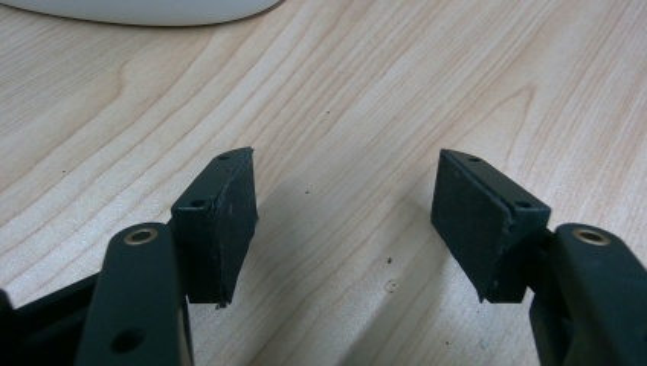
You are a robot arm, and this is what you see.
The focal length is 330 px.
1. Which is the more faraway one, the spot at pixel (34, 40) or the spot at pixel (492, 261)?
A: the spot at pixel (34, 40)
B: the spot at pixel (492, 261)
A
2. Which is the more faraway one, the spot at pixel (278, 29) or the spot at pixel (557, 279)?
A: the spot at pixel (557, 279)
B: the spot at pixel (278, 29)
B
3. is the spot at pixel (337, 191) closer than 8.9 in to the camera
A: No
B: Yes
B
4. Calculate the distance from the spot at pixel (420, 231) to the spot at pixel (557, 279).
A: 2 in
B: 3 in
A
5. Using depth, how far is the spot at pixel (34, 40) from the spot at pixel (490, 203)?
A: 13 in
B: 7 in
B
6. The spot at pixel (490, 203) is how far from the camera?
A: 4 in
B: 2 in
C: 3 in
C
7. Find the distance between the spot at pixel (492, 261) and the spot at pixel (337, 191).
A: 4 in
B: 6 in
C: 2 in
C
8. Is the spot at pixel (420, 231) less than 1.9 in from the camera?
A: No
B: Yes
A
